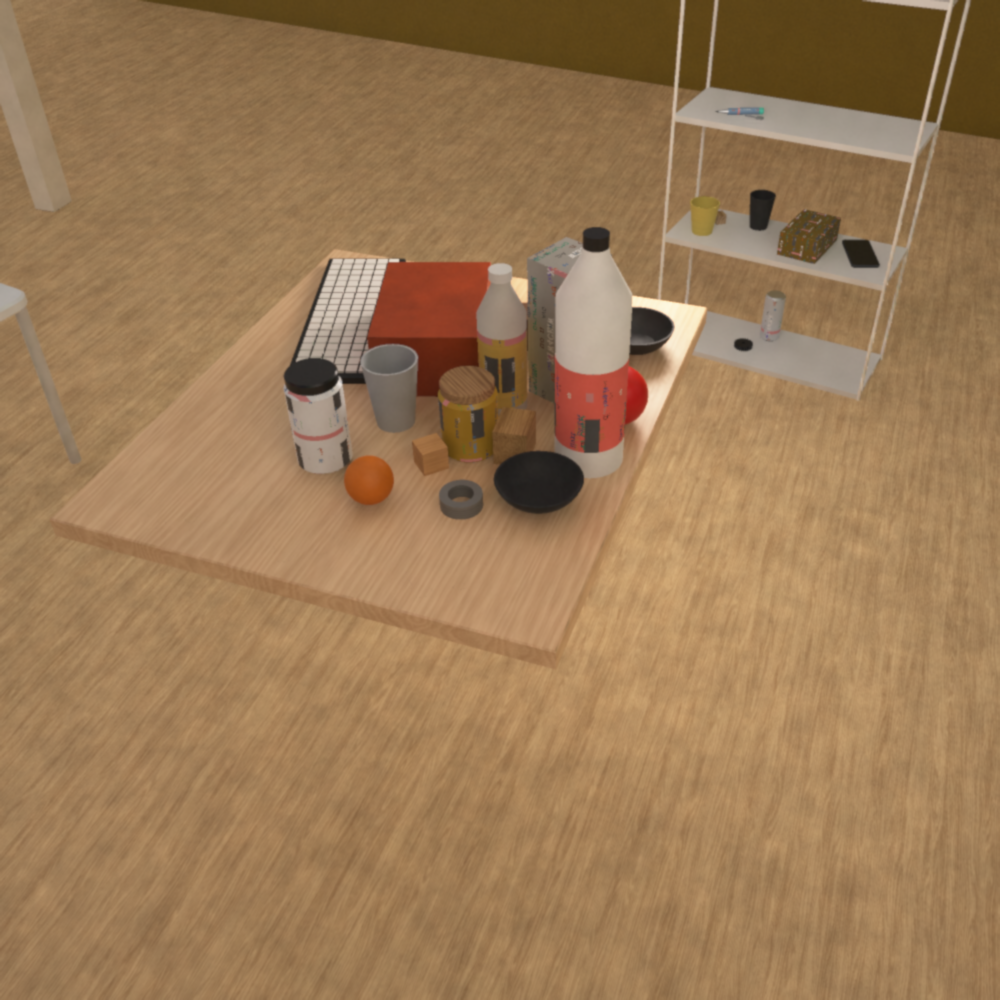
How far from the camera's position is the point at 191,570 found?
4.070ft

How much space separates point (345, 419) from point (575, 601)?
382mm

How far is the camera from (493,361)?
4.461 feet

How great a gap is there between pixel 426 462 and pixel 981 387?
1.970 metres

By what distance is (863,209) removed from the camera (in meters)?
3.546

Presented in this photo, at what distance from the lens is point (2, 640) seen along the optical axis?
2.134 m

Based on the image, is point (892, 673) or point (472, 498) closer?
point (472, 498)

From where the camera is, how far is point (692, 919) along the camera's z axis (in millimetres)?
1640

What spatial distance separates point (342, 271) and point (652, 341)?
531 millimetres

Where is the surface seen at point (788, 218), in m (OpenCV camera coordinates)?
(0.970, -0.947, 3.509)

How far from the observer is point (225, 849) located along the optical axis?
5.761ft

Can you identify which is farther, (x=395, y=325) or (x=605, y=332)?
(x=395, y=325)

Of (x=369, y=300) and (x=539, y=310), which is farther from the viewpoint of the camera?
(x=369, y=300)

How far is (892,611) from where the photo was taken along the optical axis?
2.129m

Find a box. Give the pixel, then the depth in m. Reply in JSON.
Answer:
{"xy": [431, 315], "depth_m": 1.440}

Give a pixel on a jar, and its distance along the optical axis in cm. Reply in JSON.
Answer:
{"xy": [468, 413], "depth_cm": 128.6}

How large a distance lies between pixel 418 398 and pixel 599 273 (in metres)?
0.393

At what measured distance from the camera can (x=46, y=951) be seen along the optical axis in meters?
1.628

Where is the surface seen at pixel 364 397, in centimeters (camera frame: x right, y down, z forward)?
(-19.0, -14.4, 146.3)
